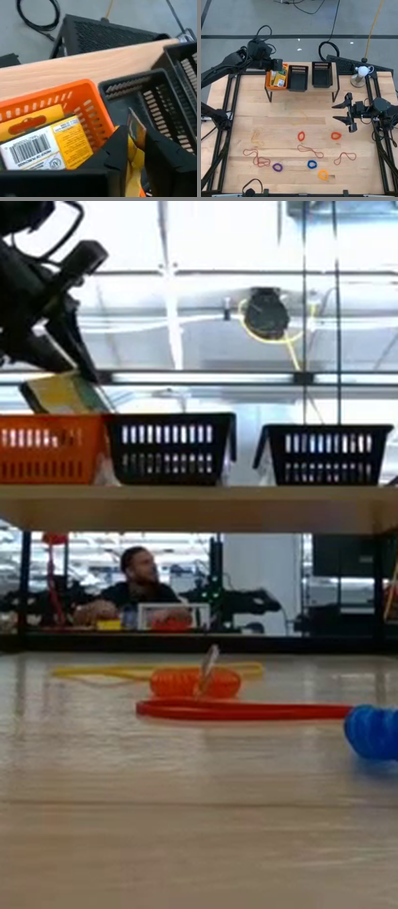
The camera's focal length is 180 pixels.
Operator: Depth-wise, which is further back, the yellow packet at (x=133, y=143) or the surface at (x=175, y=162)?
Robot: the yellow packet at (x=133, y=143)
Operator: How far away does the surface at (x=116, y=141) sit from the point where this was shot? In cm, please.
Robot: 8.1 cm
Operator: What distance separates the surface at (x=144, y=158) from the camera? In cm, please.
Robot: 9.3 cm
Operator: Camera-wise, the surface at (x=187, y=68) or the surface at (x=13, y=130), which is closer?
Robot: the surface at (x=13, y=130)
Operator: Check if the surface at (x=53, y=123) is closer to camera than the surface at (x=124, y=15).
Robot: yes
